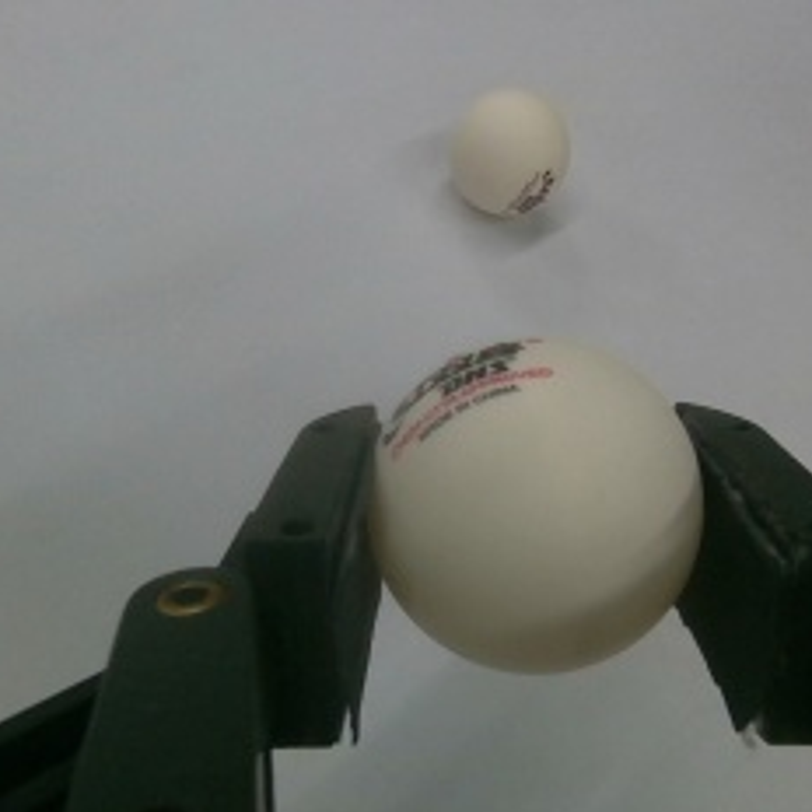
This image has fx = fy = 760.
Query: Width across the held ball at (x=509, y=148), please. (Unit: centimeters) Number only.
Result: 3.6
Query: The white ball at (x=540, y=509) to the held ball at (x=509, y=148), how far, in centimeters? Number only.
Result: 19.1
Query: Which one is deeper in the image, the held ball at (x=509, y=148) or the white ball at (x=540, y=509)?
Result: held ball
